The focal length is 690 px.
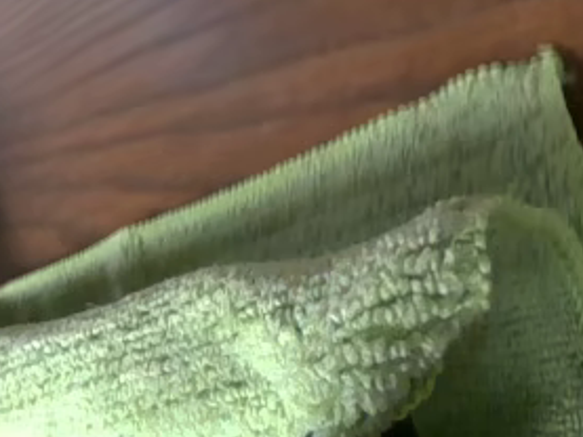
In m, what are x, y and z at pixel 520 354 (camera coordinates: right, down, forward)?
(0.040, 0.024, 0.115)

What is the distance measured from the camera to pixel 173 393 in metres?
0.155

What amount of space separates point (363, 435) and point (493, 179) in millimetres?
69

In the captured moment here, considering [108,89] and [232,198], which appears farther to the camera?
[108,89]

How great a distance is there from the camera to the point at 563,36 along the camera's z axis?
0.124 metres

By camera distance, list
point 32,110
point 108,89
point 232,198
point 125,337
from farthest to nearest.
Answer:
point 32,110 → point 108,89 → point 232,198 → point 125,337

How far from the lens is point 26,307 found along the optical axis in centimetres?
27.0

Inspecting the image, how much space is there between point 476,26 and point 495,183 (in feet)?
0.110

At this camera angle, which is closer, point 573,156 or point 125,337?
point 573,156

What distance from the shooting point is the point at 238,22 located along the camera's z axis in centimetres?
19.3

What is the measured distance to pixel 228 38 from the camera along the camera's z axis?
7.75 inches

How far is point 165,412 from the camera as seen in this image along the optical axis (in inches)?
6.26

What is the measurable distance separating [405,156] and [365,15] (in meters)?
0.037

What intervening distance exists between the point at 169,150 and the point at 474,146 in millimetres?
109

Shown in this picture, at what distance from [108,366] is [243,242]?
0.151 ft

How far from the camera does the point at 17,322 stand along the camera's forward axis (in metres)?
0.272

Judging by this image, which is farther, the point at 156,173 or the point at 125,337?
the point at 156,173

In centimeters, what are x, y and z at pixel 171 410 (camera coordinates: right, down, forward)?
(-2.7, 4.3, 15.7)

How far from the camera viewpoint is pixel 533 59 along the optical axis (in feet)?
0.421

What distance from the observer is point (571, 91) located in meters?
0.123

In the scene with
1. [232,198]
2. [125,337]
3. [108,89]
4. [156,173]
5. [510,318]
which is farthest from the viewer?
[108,89]

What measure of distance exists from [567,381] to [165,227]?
0.135 meters

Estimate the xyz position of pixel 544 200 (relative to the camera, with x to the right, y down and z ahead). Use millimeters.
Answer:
(47, -3, 124)
